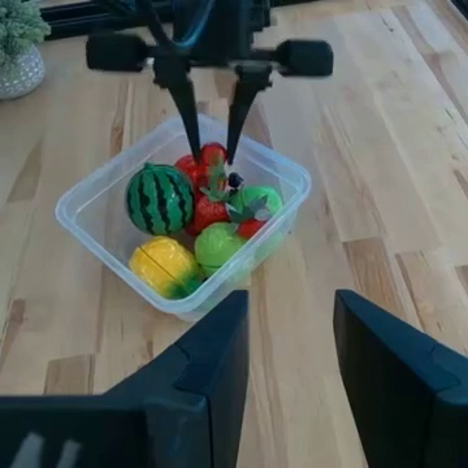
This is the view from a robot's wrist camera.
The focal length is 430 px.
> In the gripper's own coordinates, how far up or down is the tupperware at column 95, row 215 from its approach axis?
Down: 7.1 cm
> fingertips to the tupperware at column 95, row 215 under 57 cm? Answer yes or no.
Yes
